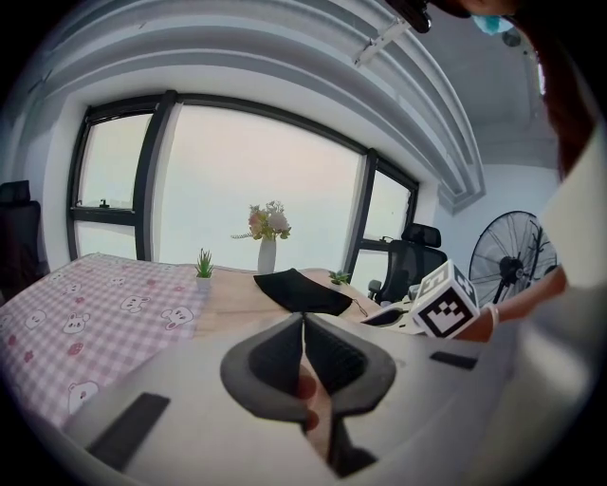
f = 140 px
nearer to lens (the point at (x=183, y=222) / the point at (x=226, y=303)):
point at (x=226, y=303)
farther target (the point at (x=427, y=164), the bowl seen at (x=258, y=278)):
Not in view.
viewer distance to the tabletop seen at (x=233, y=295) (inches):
17.6
